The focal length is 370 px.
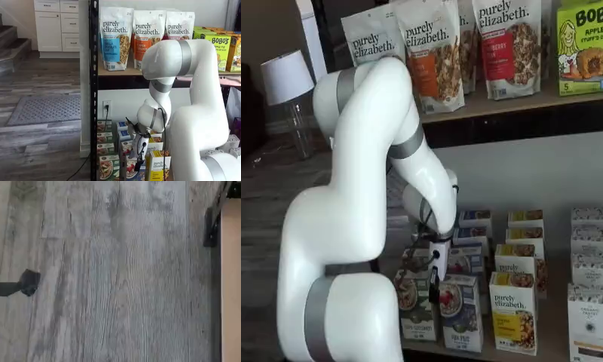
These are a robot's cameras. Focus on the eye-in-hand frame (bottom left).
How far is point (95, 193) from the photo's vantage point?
0.52m

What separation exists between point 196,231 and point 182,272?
0.203ft

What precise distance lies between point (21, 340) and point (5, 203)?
0.19 m

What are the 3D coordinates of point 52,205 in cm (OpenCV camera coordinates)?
(-9.0, -8.8, 51.8)

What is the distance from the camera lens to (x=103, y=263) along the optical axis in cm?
49.3

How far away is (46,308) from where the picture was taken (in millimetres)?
482

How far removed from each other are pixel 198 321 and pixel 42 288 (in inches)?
8.06

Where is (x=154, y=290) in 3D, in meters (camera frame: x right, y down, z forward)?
(0.044, 0.025, 0.479)

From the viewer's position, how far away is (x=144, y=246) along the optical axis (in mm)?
495

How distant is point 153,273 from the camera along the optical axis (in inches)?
19.09

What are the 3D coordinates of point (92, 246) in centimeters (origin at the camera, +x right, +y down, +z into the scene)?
(-3.7, -3.3, 50.0)

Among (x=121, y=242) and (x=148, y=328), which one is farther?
(x=121, y=242)

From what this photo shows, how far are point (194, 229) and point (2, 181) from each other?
26.8 cm

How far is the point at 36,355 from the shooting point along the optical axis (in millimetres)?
468

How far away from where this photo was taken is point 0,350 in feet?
1.55

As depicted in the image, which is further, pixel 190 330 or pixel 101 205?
pixel 101 205

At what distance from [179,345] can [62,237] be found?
0.688ft

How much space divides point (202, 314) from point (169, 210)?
0.15 metres

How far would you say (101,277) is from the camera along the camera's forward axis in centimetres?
48.8

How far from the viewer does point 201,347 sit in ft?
1.49
